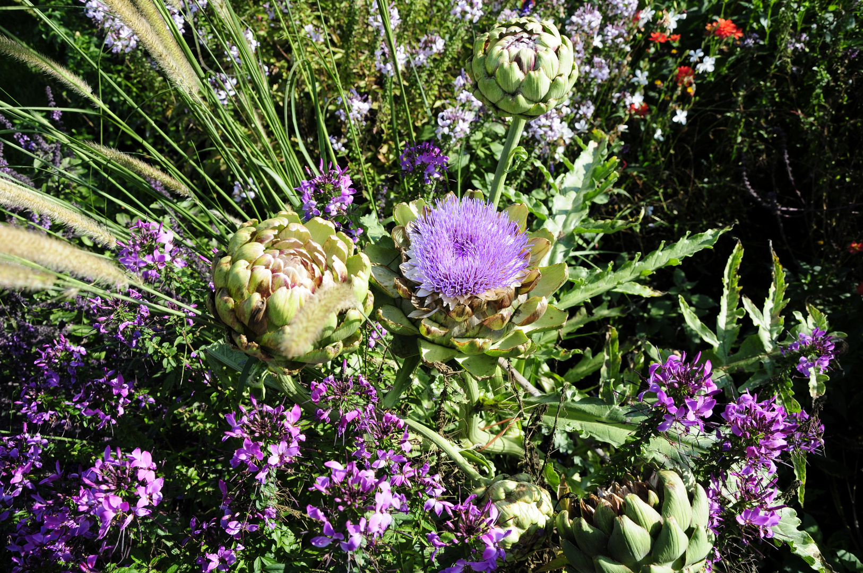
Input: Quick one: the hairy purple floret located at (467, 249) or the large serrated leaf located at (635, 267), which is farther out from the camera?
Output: That's the large serrated leaf.
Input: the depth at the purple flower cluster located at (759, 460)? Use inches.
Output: The depth is 16.7 in.
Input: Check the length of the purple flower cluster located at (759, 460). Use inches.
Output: 3.5 in.
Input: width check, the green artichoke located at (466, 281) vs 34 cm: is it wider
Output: no
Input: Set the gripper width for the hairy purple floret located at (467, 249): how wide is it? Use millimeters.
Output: 80 mm or so.
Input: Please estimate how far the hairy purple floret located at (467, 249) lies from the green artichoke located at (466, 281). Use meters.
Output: ~0.025 m
